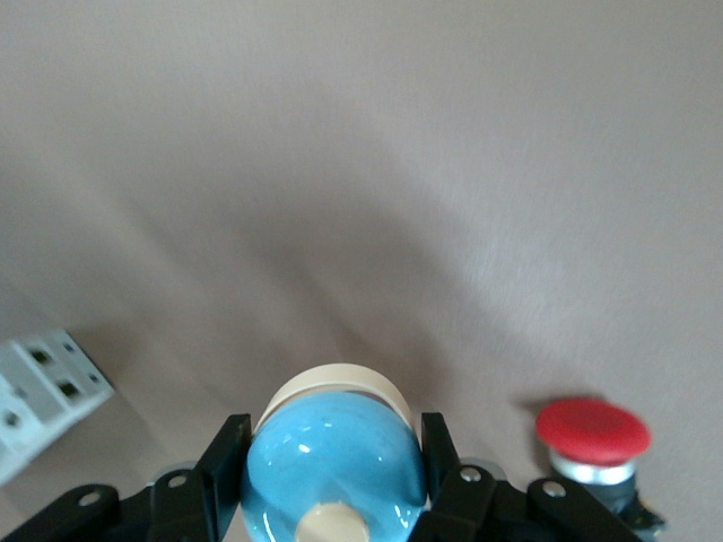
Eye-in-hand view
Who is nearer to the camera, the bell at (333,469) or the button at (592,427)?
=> the bell
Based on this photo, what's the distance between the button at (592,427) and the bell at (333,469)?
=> 10.0 centimetres
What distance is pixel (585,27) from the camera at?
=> 16.9 centimetres
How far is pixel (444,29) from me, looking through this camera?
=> 17.4 centimetres
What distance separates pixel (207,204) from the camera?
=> 18.7 centimetres
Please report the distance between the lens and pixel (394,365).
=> 18.6 centimetres
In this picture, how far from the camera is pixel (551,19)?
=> 17.0 centimetres
